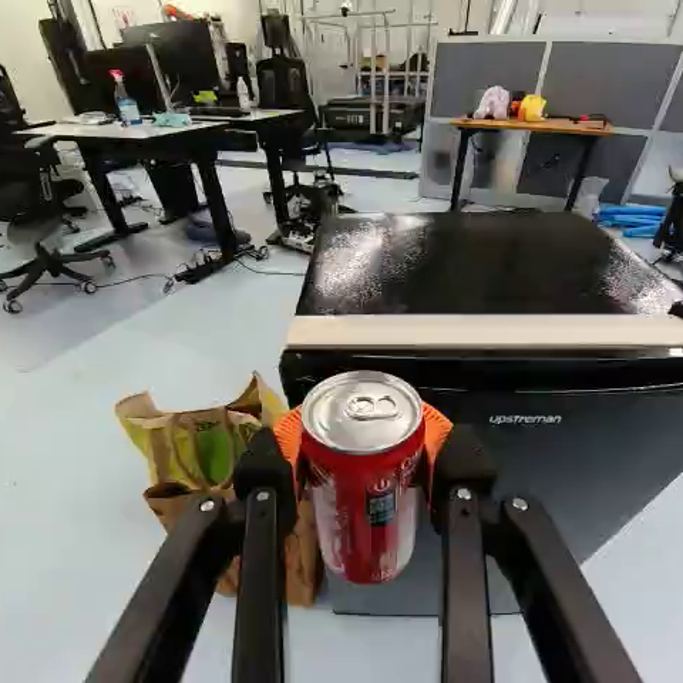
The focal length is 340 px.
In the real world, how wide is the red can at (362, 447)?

approximately 4.6 centimeters

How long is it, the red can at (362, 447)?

approximately 11.4 centimeters

